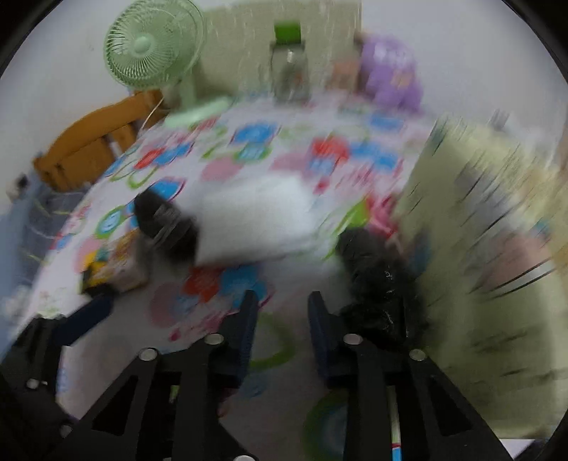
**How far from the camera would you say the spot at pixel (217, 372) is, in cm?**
Roughly 6.4 cm

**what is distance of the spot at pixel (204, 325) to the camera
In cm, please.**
Roughly 13.2 cm

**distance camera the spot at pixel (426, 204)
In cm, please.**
Roughly 10.4 cm

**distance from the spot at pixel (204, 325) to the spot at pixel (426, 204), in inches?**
Roughly 6.2 in

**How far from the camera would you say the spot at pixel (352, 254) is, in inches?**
Roughly 4.6 in

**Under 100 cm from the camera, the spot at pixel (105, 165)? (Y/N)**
Y

